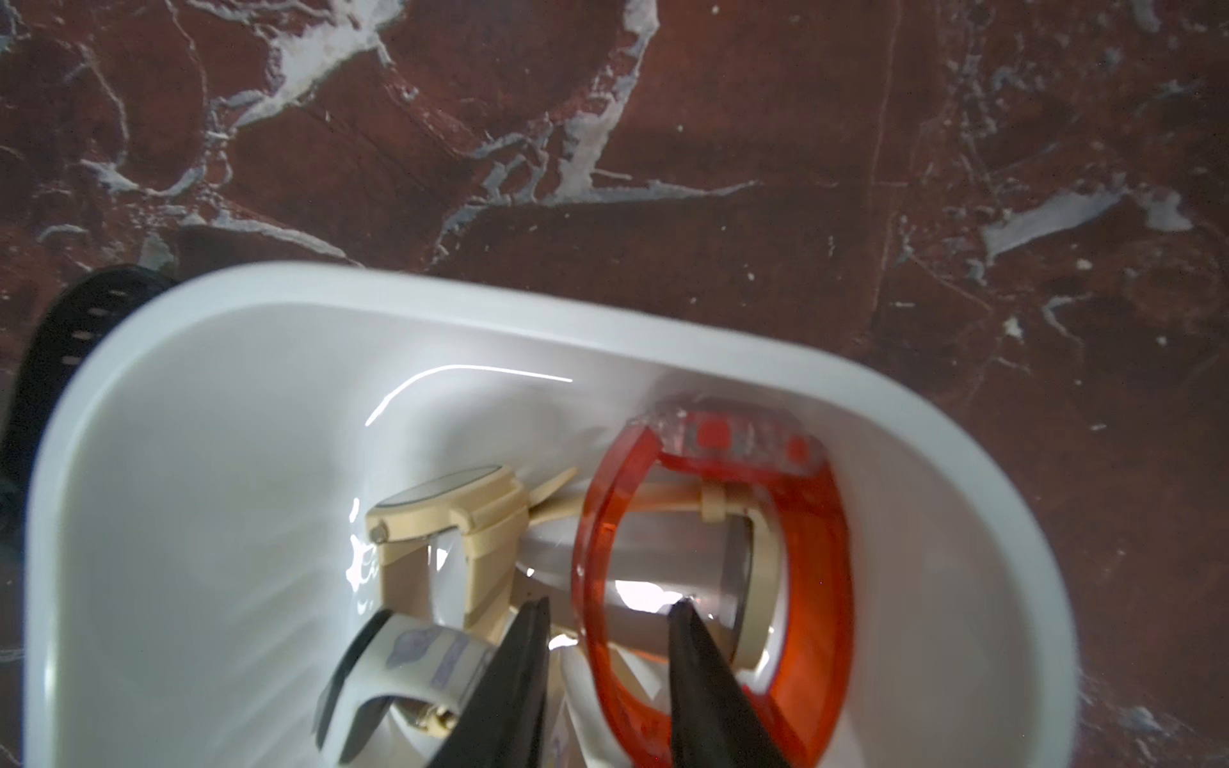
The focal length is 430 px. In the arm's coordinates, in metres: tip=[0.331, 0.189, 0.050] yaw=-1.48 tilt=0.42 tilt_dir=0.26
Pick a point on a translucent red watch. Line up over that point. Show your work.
Translucent red watch: at (723, 441)
Spot straight below the gripper: (606, 624)
Offset right in the picture: about 0.025 m
Offset up in the picture: about 0.039 m
Picture right, in the arm's axes = (cos(yaw), sin(yaw)) = (cos(-1.48), sin(-1.48)) = (0.091, -0.996)
Picture up, in the arm's axes = (-sin(yaw), cos(yaw)) = (0.996, 0.091)
Move = offset right * picture right + offset up * picture up = 0.025 * (0.091, -0.996) + 0.039 * (0.996, 0.091) = (0.041, -0.021) m
Goal = tip + move = (0.331, 0.189) + (0.041, -0.021) = (0.372, 0.168) m
Distance to move = sqrt(0.041^2 + (-0.021)^2) = 0.046 m
Lined up before the move (within 0.02 m)? 0.046 >= 0.02, so no
